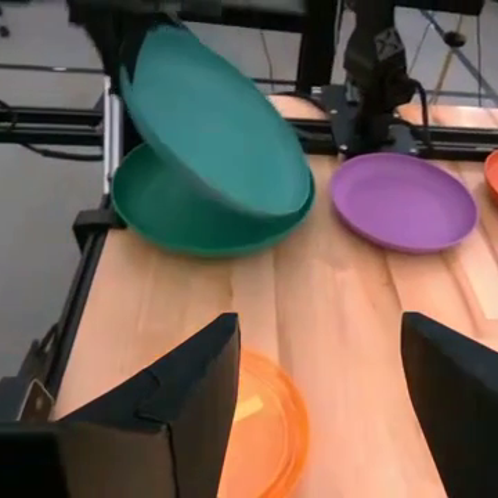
sideways offset of the teal plate at (212, 126) from fingertips: 98 mm left
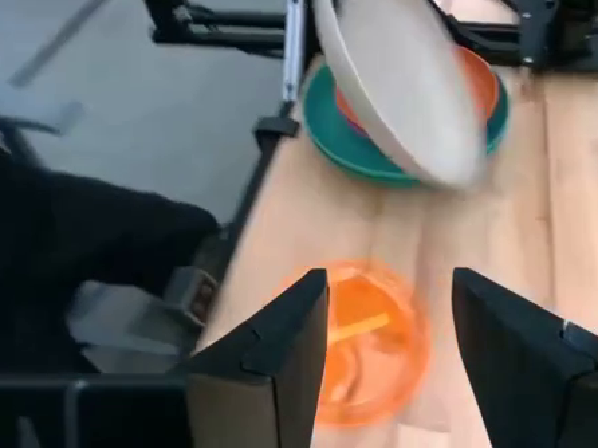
sideways offset of the teal plate at (350, 150) from fingertips: 20 mm left
